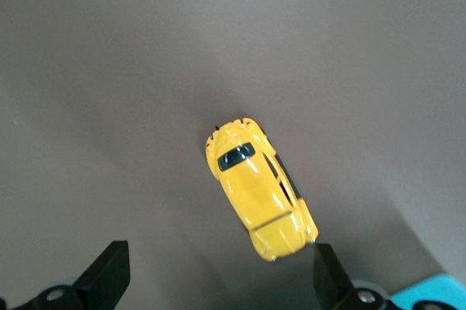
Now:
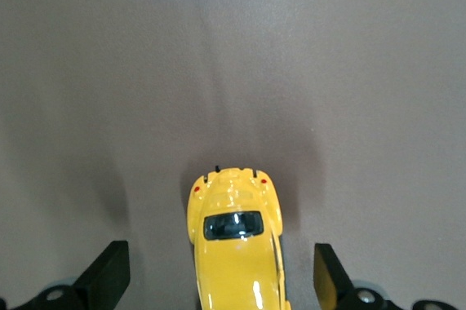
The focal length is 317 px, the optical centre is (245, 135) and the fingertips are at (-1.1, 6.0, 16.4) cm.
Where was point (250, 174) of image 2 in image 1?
[239, 122]
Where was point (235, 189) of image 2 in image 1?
[230, 134]
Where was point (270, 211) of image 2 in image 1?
[258, 139]
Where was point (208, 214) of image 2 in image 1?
[218, 156]
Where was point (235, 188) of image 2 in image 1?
[230, 133]
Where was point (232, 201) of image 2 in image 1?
[230, 142]
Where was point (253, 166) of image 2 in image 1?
[240, 116]
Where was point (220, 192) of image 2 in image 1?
[222, 140]
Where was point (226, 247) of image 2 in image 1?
[236, 170]
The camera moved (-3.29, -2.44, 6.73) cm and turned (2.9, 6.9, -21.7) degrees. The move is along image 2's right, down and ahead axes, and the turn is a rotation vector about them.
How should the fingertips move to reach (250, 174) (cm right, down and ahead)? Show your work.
In image 1: (239, 122)
Lens distortion: small
Corrected for the turn = (239, 122) rotated by (-2.9, -6.9, 21.7) degrees = (204, 129)
Disparity in x = 204 - 250 = -46 px
Pixels from centre = 204 - 245 = -41 px
Depth = (focal length * move right - pixels from centre * move ahead) / disparity = (317 * (-3.29) - (-41) * 6.73) / (-46) = (-1042.93 - (-275.93)) / (-46) = -767 / (-46) = 16.7 cm
Right of the camera = (x - centre x) * depth / focal length = (250 - 245) * 16.7 / 317 = 0.3 cm
Down from the camera = (y - centre y) * depth / focal length = (174 - 135) * 16.7 / 317 = 2.1 cm
From the fingertips = (right, down, depth) - fingertips = (0.3, 2.1, 16.7) - (-1.1, 6.0, 16.4) = (1.4, -3.9, 0.3) cm
Between the fingers? no
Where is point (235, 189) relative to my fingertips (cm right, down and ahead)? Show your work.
In image 1: (230, 134)
Lens distortion: small
Corrected for the turn = (230, 134) rotated by (-2.9, -6.9, 21.7) degrees = (191, 137)
Disparity in y = 137 - 189 = -52 px
Pixels from centre = 137 - 135 = 2 px
Depth = (focal length * move down - pixels from centre * move ahead) / disparity = (317 * (-2.44) - 2 * 6.73) / (-52) = (-773.48 - 13.46) / (-52) = -786.94 / (-52) = 15.1 cm
Right of the camera = (x - centre x) * depth / focal length = (235 - 245) * 15.1 / 317 = -0.5 cm
Down from the camera = (y - centre y) * depth / focal length = (189 - 135) * 15.1 / 317 = 2.6 cm
From the fingertips = (right, down, depth) - fingertips = (-0.5, 2.6, 15.1) - (-1.1, 6.0, 16.4) = (0.6, -3.4, -1.3) cm
Between the fingers? no
